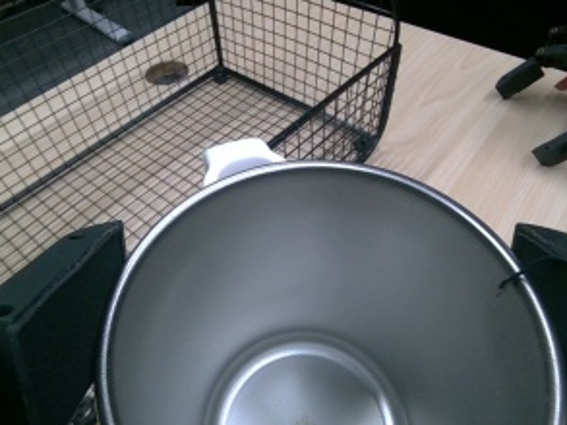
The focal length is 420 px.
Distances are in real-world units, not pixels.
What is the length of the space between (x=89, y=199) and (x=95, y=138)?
0.279ft

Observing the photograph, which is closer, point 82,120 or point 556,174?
point 556,174

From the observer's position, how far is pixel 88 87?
46.5 centimetres

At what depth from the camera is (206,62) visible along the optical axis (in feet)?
1.604

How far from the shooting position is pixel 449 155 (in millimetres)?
381

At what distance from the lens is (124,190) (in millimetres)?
359

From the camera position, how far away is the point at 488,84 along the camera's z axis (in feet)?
1.477

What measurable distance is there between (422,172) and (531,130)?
0.416 ft

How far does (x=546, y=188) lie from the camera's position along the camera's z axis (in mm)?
354

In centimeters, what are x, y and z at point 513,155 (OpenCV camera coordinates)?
(20.8, -5.1, 38.0)

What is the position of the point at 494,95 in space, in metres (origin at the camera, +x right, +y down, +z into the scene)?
(0.219, -0.121, 0.437)

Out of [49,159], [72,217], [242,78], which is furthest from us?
[242,78]

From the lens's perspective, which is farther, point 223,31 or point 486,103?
point 223,31

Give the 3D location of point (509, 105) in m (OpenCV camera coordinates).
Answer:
(0.230, -0.109, 0.427)

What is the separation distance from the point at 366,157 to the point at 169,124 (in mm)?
195

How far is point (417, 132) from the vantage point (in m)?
0.403

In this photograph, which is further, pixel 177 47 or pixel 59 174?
pixel 177 47

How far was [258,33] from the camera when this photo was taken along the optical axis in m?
0.532

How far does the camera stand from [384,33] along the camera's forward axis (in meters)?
0.528

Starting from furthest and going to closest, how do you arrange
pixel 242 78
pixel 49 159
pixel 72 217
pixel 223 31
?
pixel 223 31, pixel 242 78, pixel 49 159, pixel 72 217

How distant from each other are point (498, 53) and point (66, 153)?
0.480 metres

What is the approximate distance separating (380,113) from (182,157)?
7.07 inches

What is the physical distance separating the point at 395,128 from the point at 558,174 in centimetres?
14.5
